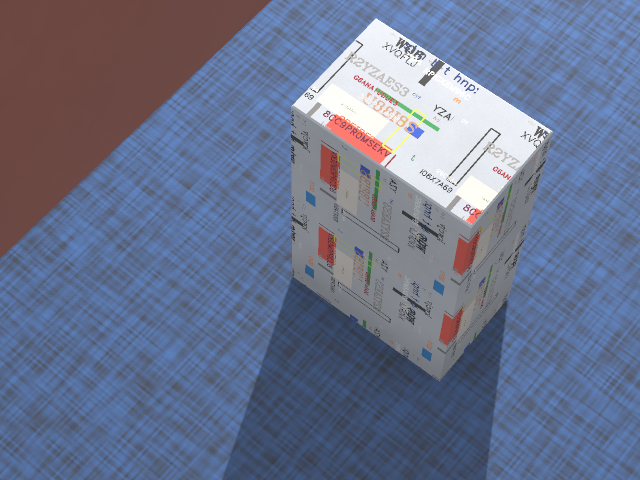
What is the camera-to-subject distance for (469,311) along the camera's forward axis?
0.74m

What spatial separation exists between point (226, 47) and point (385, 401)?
0.23 meters

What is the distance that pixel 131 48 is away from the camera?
107.3 centimetres

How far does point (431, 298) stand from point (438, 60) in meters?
0.11

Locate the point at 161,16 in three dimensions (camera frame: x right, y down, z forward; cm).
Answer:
(-11.1, -15.7, 108.1)

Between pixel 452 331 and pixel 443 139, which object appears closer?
pixel 443 139

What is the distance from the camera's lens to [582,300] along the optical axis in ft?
2.64

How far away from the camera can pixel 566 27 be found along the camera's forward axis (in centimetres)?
88.9

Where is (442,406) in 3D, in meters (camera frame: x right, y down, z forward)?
(0.062, 0.084, 0.776)

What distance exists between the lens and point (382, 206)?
67.9 centimetres

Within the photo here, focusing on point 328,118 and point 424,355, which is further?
point 424,355

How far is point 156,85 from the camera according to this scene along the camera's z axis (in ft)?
3.73

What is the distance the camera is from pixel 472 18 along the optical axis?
2.923ft

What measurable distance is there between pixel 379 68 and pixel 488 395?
0.19 meters

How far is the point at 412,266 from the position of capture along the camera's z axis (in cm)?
70.4

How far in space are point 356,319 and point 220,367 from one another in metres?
0.07

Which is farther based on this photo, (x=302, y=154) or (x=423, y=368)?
(x=423, y=368)
